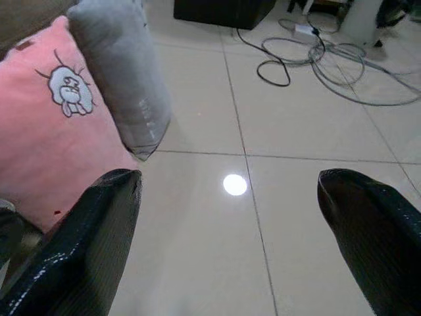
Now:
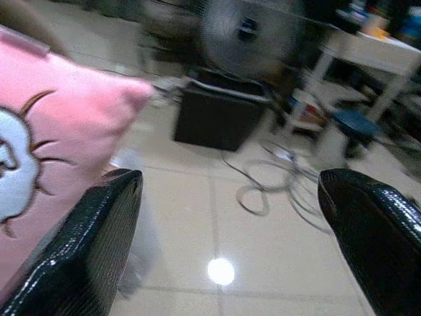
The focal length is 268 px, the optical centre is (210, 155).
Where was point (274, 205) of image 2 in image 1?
[298, 77]
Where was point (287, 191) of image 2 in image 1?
[311, 65]
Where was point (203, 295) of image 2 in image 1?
[227, 157]
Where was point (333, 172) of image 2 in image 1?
on the gripper
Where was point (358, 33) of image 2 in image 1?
out of view
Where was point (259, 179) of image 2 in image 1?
[279, 54]
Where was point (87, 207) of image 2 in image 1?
on the gripper
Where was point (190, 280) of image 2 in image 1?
[211, 144]
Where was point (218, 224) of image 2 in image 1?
[236, 95]
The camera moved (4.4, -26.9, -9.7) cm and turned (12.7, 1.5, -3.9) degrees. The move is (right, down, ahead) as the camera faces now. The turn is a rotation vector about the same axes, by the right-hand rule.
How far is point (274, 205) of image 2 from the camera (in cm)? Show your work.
In image 1: (298, 77)
Lens distortion: small
With the camera's turn undone = (298, 77) rotated by (-12.7, -1.5, 3.9) degrees = (290, 144)
Shift in y = 144 - 205 = -61 px
Pixels from centre = 144 - 155 = -11 px
Depth = (focal length * move down - pixels from centre * move ahead) / shift = (268 * (-26.9) - (-11) * (-9.7)) / (-61) = (-7209.2 - 106.7) / (-61) = -7315.9 / (-61) = 119.9 cm
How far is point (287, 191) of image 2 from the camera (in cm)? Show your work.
In image 1: (311, 65)
Lens distortion: small
With the camera's turn undone = (311, 65) rotated by (-12.7, -1.5, 3.9) degrees = (302, 134)
Shift in y = 134 - 191 = -57 px
Pixels from centre = 134 - 155 = -21 px
Depth = (focal length * move down - pixels from centre * move ahead) / shift = (268 * (-26.9) - (-21) * (-9.7)) / (-57) = (-7209.2 - 203.7) / (-57) = -7412.9 / (-57) = 130.1 cm
